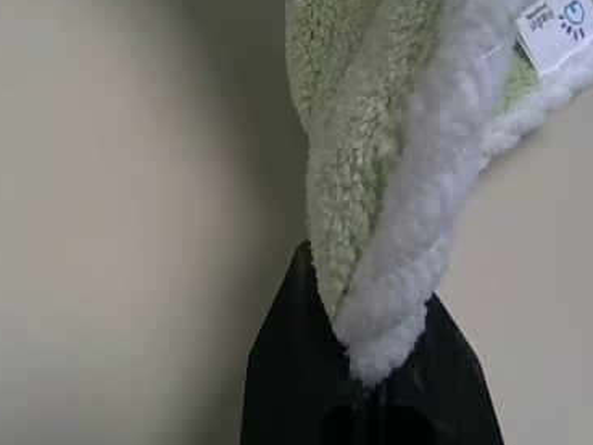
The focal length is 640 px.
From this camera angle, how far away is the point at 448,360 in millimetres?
86

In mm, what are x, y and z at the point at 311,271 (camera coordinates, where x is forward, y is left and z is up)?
(97, -2, -7)

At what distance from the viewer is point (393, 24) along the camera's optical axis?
84 mm

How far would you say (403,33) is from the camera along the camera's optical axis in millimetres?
82

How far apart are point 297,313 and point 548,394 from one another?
65mm

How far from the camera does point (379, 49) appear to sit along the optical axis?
8.6cm

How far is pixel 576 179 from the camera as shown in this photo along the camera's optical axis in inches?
6.76

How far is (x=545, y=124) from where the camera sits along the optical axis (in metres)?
0.186

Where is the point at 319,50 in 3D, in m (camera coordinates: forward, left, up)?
(0.103, -0.004, 0.028)

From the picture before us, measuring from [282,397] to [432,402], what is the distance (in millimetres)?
18

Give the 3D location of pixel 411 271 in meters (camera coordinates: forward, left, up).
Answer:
(0.078, -0.014, -0.006)

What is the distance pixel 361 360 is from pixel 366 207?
19 mm

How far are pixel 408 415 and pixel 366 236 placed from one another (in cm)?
2.2

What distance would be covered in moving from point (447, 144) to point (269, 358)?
3.6cm

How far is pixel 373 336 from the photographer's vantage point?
3.21 inches

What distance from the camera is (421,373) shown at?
83 mm

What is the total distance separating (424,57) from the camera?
79mm

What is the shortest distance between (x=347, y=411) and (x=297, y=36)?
61mm

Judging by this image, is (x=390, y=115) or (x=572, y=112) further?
(x=572, y=112)
